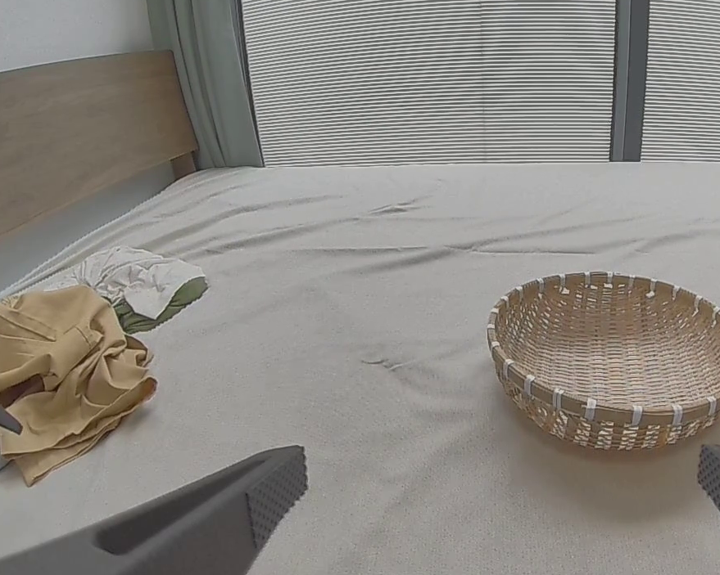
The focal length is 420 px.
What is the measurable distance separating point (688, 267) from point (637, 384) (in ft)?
1.029

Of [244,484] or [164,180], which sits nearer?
[244,484]

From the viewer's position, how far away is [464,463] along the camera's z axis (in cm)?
37.7

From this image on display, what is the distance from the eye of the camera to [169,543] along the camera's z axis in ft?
0.212

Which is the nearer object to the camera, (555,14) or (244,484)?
(244,484)

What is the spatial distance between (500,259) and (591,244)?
179 millimetres

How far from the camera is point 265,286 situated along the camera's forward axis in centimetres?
76.7

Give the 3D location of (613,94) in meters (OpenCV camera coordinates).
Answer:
(0.821, -0.654, 1.156)

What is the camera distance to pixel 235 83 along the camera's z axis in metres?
1.466

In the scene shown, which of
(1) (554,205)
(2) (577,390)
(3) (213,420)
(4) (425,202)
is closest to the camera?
(2) (577,390)

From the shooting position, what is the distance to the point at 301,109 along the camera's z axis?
155.6 centimetres

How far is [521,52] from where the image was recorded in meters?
1.215

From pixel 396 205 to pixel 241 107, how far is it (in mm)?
848

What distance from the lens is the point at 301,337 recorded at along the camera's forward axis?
62.2 cm

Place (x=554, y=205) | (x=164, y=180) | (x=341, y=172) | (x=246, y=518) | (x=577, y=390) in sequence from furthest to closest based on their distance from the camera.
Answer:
(x=164, y=180), (x=341, y=172), (x=554, y=205), (x=577, y=390), (x=246, y=518)

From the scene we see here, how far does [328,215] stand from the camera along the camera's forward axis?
3.387 feet

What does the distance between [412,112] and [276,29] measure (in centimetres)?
60.8

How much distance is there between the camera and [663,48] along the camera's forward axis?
37.48 inches

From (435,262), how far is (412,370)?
277 millimetres

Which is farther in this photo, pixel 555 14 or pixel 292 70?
pixel 292 70

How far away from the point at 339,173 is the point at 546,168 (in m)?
0.665

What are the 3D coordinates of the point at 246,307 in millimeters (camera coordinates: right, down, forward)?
(-185, 34, 718)

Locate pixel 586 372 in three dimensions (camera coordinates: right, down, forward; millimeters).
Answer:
(256, 106, 443)
